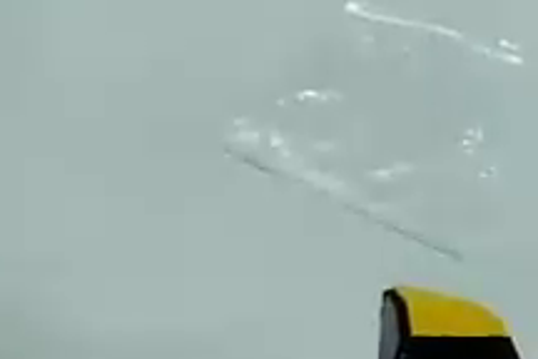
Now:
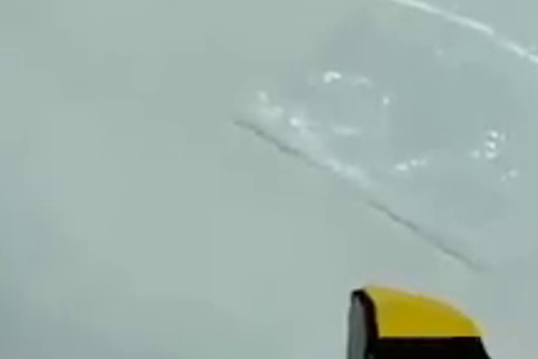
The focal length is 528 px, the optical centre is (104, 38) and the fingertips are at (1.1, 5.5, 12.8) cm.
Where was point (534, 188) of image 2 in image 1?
[515, 182]
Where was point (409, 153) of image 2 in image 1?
[389, 160]
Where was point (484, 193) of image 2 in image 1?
[465, 191]
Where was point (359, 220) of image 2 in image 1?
[343, 229]
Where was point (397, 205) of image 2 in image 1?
[380, 211]
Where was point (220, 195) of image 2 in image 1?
[205, 218]
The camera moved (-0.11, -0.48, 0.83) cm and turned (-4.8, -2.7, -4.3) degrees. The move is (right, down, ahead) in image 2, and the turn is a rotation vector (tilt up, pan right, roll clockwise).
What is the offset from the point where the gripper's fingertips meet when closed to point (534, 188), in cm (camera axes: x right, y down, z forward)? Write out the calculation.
Match in image 1: (515, 182)
Lens distortion: too large to triangulate
Depth ≈ 23.0 cm
Right of the camera ≈ 25.9 cm
Down from the camera ≈ 9.0 cm
From the fingertips = (right, down, depth) - fingertips = (25.9, 9.0, 23.0) - (1.1, 5.5, 12.8) = (24.8, 3.5, 10.2) cm
Would the fingertips close on that exact spot? no
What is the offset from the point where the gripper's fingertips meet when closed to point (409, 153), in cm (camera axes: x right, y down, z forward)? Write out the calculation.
Match in image 1: (389, 160)
Lens distortion: too large to triangulate
Depth ≈ 27.2 cm
Right of the camera ≈ 18.2 cm
Down from the camera ≈ 6.8 cm
From the fingertips = (right, down, depth) - fingertips = (18.2, 6.8, 27.2) - (1.1, 5.5, 12.8) = (17.1, 1.3, 14.4) cm
Would the fingertips close on that exact spot? no
